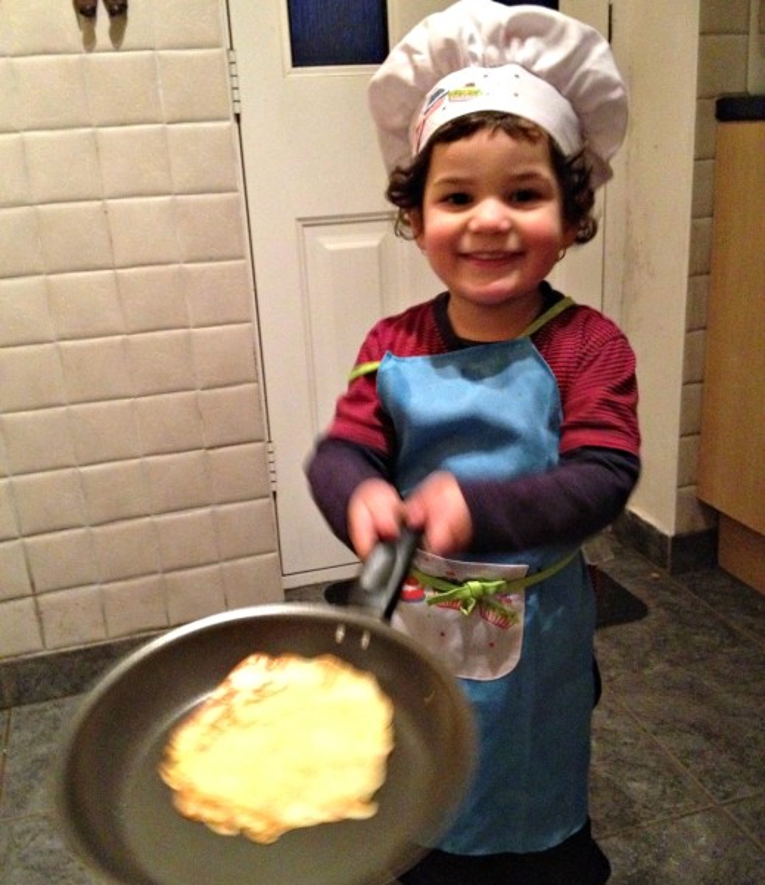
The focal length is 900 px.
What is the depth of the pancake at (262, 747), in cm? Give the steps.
Edge pixels: (164, 749), (393, 747)
Actual size ≈ 17.6 cm
Size in pixels = √((393 - 164)² + (749 - 747)²) = 229 px
Distance from the camera = focal length × actual size / size in pixels = 900 × 17.6 / 229 = 69.2 cm
